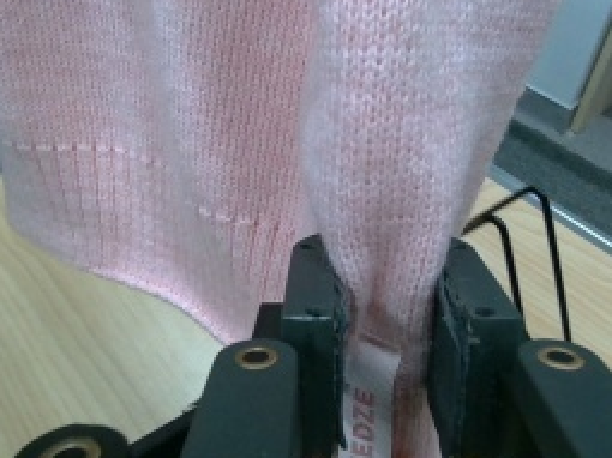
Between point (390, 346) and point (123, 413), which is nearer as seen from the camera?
point (390, 346)

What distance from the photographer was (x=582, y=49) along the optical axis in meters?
1.243

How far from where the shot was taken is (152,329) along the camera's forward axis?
37.6cm

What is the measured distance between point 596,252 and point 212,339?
0.304 m

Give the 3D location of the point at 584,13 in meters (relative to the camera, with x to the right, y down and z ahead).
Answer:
(0.655, -0.508, 1.197)

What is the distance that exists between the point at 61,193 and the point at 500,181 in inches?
49.16

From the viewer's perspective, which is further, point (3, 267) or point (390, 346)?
point (3, 267)

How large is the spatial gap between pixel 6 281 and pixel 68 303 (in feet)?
0.190

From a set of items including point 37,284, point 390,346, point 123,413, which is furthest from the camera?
point 37,284

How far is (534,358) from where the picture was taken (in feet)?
0.223

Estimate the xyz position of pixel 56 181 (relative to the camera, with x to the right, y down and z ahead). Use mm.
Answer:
(-72, -14, 155)

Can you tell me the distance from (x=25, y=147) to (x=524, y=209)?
39.0 centimetres

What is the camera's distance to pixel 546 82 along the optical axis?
136.2 centimetres

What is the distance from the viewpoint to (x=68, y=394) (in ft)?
1.137

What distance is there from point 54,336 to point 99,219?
0.254 meters

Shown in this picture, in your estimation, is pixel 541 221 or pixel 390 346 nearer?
pixel 390 346

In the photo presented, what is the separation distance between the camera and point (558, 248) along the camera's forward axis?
1.330 ft

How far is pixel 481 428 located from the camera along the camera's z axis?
75 millimetres

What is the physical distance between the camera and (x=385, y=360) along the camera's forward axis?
90 millimetres

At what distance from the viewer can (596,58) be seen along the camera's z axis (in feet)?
4.044

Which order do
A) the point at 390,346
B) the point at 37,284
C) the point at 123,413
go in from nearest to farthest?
the point at 390,346 < the point at 123,413 < the point at 37,284

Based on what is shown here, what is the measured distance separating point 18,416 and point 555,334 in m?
0.364

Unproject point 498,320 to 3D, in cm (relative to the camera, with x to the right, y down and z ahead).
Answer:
(2.8, 1.3, 7.5)
